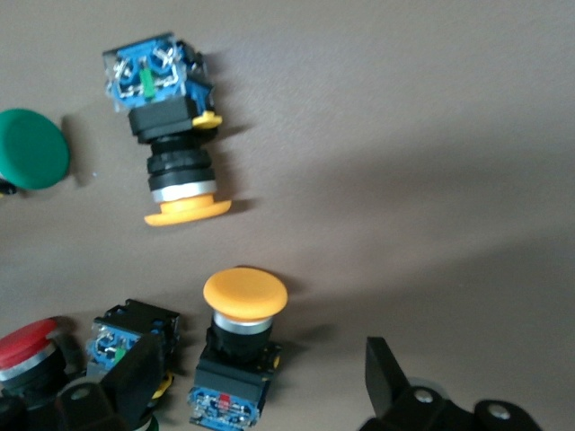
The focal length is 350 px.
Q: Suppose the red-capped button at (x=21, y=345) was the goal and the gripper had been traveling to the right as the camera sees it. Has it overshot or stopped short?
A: overshot
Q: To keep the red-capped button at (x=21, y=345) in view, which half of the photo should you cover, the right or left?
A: right
